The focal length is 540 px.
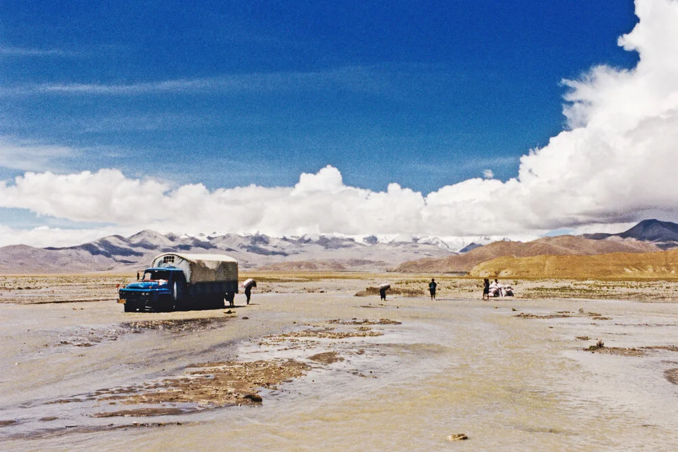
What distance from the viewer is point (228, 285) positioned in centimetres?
4703

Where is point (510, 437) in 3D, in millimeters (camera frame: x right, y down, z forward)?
(3231, 3992, 10125)

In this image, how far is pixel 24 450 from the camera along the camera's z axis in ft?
29.5

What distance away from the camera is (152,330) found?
90.1ft

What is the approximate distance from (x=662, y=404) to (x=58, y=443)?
13.1 metres

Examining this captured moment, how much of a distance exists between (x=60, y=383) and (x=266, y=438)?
25.2 ft

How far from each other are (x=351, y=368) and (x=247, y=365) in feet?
11.0

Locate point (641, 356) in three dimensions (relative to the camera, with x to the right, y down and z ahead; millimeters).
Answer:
(11251, 4849, 19984)

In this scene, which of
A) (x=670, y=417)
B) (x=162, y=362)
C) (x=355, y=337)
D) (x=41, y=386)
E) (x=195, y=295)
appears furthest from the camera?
(x=195, y=295)

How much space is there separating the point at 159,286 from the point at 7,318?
30.8 ft

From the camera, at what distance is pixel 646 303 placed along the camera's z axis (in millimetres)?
51031

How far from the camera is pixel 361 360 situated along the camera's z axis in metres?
18.9

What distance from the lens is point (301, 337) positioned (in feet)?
81.8

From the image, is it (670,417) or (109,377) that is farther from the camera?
(109,377)

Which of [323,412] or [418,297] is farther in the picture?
[418,297]

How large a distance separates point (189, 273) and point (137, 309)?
473 cm

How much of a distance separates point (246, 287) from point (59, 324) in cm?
2161

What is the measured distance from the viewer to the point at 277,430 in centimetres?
1040

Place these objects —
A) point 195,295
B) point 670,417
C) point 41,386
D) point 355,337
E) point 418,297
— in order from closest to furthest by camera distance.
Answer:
point 670,417
point 41,386
point 355,337
point 195,295
point 418,297

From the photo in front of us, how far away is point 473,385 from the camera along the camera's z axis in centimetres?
1477

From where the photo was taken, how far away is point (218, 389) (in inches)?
533

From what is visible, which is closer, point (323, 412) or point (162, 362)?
point (323, 412)

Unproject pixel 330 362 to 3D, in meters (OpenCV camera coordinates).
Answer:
(-0.29, 4.63, 18.12)
